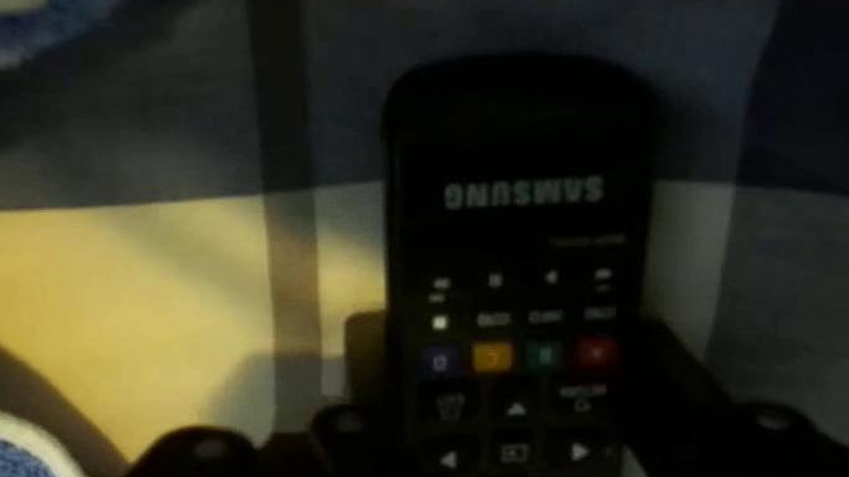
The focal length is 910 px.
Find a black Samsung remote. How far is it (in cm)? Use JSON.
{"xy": [522, 127], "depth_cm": 13.2}
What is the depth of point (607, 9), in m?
0.130
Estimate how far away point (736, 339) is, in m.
0.156
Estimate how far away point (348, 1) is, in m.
0.136
